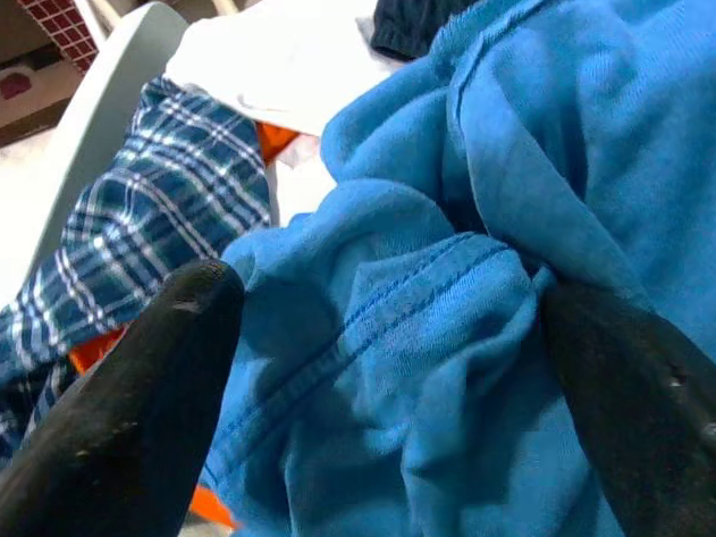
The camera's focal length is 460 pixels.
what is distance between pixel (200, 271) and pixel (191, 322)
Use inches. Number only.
0.7
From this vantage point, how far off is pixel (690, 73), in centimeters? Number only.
8.9
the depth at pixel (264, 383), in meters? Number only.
0.103
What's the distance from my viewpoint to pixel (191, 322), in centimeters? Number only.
7.3
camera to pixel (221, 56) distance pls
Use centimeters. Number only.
19.8
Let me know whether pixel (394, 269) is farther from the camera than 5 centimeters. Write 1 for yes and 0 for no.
1
